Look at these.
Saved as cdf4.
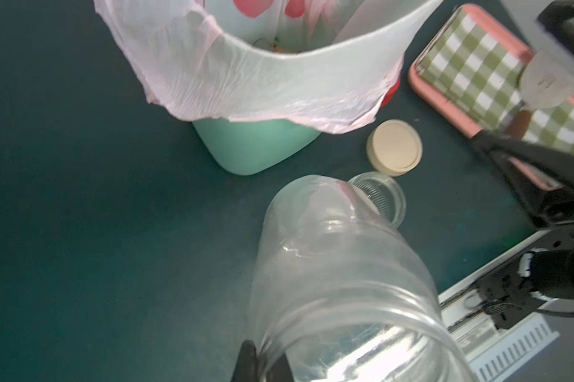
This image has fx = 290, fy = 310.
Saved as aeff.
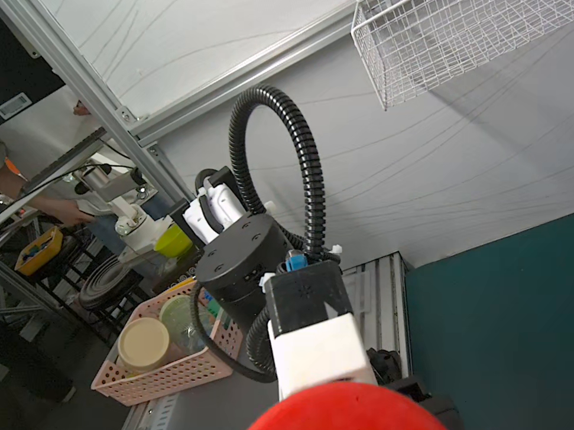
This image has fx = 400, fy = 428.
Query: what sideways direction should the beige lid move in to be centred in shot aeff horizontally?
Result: right
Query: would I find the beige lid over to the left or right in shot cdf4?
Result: right
